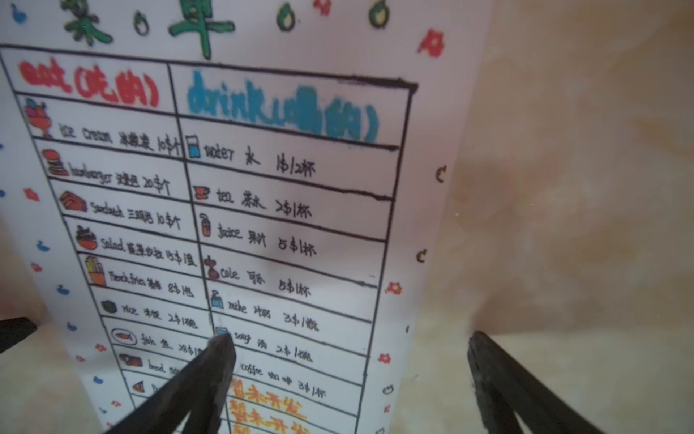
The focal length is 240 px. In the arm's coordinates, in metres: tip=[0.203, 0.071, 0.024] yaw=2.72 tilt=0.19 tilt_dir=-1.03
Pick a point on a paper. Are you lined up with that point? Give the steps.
Paper: at (230, 143)
Going straight down, the gripper lands at: (355, 316)
Error right in the image ≈ -0.047 m
Error up in the image ≈ 0.071 m
Image right, in the arm's axes = (cos(yaw), sin(yaw)) = (cos(2.72), sin(2.72)) = (-0.912, 0.409)
Image up, in the arm's axes = (-sin(yaw), cos(yaw)) = (-0.409, -0.912)
Move = error right × image right + error up × image up = -0.047 × (-0.912, 0.409) + 0.071 × (-0.409, -0.912) = (0.014, -0.084) m
Target = tip + move = (0.203, 0.071) + (0.014, -0.084) = (0.217, -0.013) m
Length of the move = √(0.014² + (-0.084)²) = 0.085 m
Lined up (within 0.02 m)? 0.085 ≥ 0.02, so no
